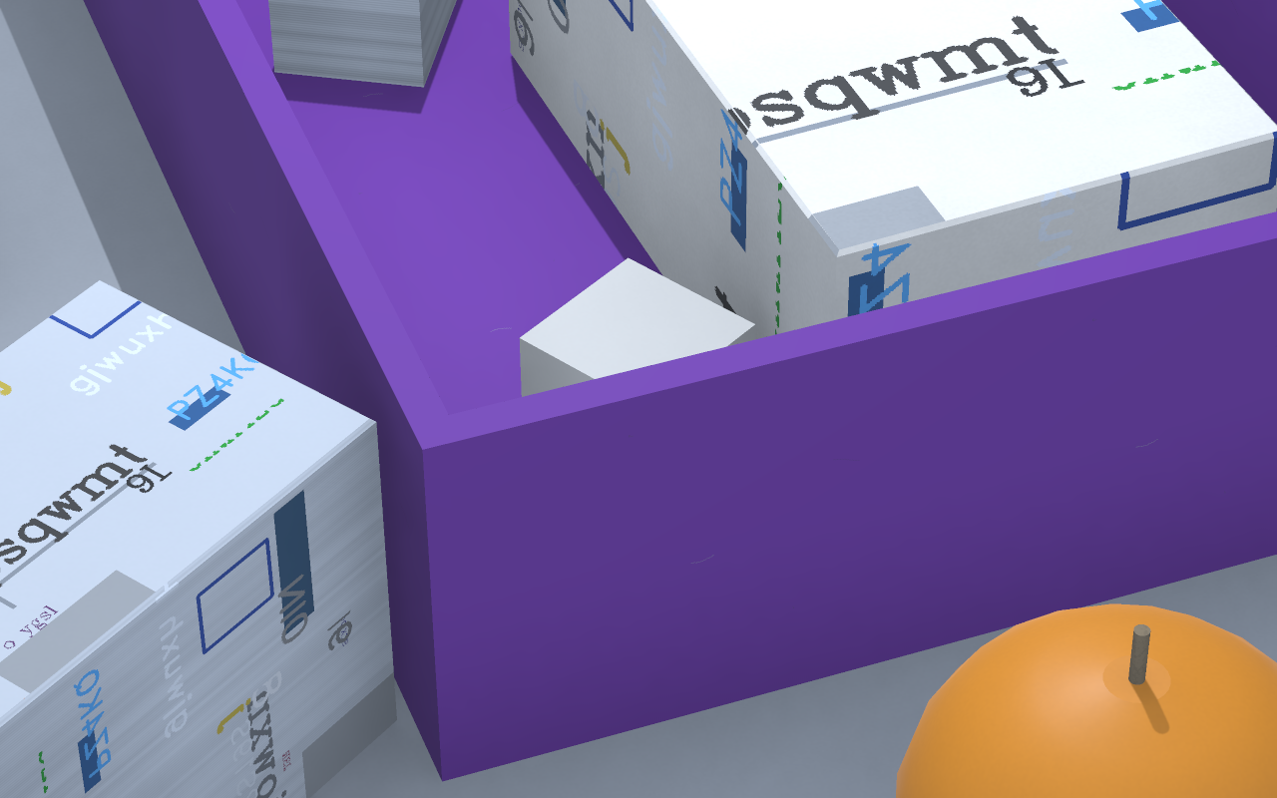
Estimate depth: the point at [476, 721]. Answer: 24.9 inches.
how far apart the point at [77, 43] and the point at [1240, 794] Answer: 13.8 inches.
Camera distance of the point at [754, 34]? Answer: 27.3 inches.
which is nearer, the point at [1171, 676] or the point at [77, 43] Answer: The point at [1171, 676].
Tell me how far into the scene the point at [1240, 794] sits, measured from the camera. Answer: 21.9 inches.
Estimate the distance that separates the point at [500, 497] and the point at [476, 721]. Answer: 1.9 inches.
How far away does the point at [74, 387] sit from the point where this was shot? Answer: 24.0 inches.
